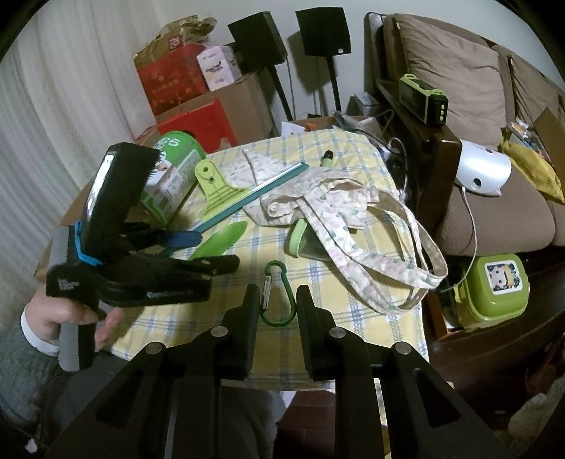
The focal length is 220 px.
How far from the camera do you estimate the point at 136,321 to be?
20.0cm

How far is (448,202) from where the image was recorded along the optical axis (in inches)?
15.24

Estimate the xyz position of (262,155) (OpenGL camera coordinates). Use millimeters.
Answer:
(-23, 124, -326)

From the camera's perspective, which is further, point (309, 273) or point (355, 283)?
point (309, 273)

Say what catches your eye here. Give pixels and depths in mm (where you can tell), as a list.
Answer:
- yellow cloth (279, 354): 152 mm
- green bottle (304, 240): 194 mm
- small table (248, 359): 71 mm
- green window wiper (226, 194)
- pale patterned cloth bag (318, 198): 197 mm
- green clip hook (277, 293): 190 mm

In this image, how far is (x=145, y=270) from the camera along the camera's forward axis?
12.6cm

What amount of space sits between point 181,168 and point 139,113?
590 millimetres

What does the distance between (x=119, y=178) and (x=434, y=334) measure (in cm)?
89.5

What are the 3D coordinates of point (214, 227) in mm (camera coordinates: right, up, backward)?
(-79, 9, -267)

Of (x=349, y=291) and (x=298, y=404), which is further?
(x=298, y=404)

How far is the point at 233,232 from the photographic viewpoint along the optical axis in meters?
0.252

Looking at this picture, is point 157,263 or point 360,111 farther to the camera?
point 360,111

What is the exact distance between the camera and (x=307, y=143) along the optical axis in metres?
0.348

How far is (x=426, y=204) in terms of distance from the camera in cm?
41.1

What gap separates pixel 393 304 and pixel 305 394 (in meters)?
0.608

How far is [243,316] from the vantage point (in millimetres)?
90

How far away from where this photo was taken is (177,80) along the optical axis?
549mm

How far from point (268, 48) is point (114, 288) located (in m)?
0.805
